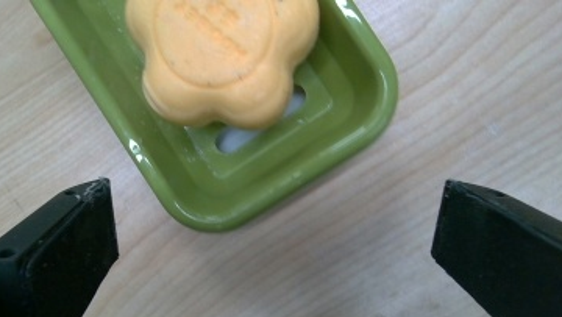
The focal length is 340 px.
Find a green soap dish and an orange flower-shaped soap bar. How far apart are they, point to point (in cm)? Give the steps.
Green soap dish: pixel (217, 186), depth ≈ 14.2 cm
Orange flower-shaped soap bar: pixel (225, 47), depth ≈ 10.1 cm
Difference across the image ≈ 4.2 cm
Depth difference = 14.2 − 10.1 = 4.1 cm
Total distance = √(difference across the image² + depth difference²) = √(4.2² + 4.1²) = 5.9 cm
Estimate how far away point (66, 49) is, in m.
0.115
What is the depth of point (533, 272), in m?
0.065
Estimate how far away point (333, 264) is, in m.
0.154
